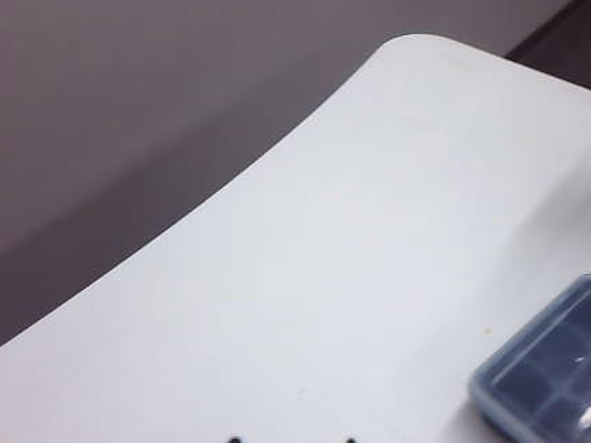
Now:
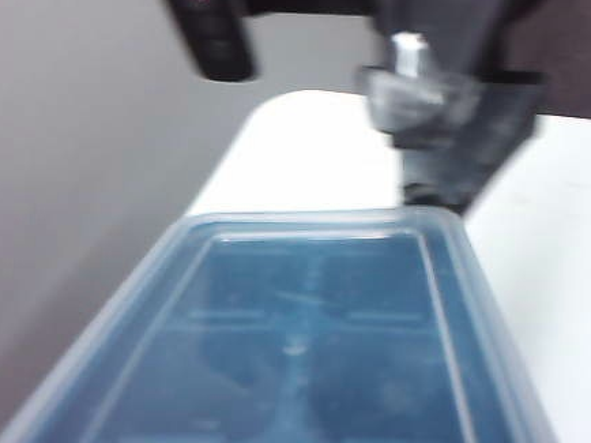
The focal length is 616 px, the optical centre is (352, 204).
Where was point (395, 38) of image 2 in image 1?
moved
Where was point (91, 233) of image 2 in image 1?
[177, 118]
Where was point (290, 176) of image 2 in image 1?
[406, 108]
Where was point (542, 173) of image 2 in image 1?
out of view
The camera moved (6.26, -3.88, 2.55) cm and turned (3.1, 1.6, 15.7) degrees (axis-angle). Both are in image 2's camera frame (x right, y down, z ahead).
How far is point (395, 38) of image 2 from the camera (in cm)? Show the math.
Same point in image 1: it moved, so can't triangulate
Depth ≈ 15.6 cm
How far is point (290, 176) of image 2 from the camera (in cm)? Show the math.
Same point in image 1: (406, 108)
Lens distortion: small
Without the rotation = (406, 108) rotated by (-3.1, -1.6, -15.7) degrees = (365, 133)
Disparity in x = 365 − 290 = 75 px
Pixels from centre = 365 − 352 = 13 px
Depth = (focal length × move right − pixels from centre × move ahead) ÷ disparity = (616 × 6.26 − 13 × 2.55) ÷ 75 = (3856.16 − 33.15) ÷ 75 = 3823.01 ÷ 75 = 51.0 cm
